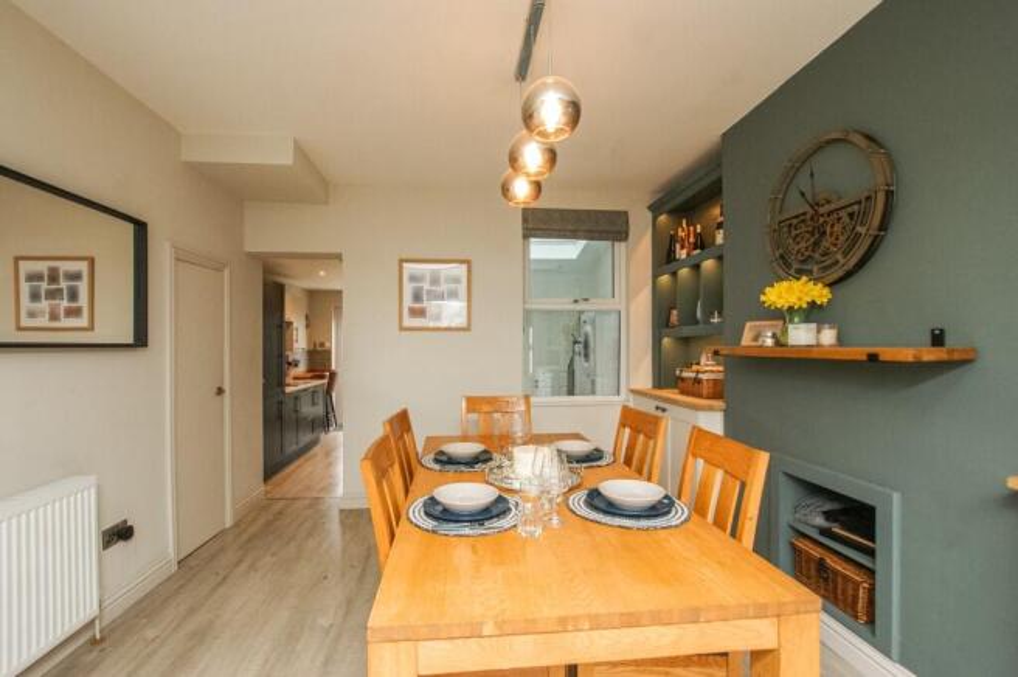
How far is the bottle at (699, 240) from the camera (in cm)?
324.6
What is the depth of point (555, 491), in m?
1.265
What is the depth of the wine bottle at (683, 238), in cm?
328.6
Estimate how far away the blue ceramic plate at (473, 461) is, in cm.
192.5
